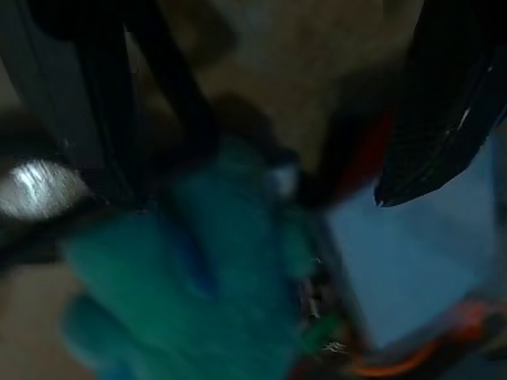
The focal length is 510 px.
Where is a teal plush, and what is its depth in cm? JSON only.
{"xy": [200, 353], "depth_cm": 14.8}
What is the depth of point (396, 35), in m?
0.14
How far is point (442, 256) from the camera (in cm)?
16.5
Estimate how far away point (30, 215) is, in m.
0.15
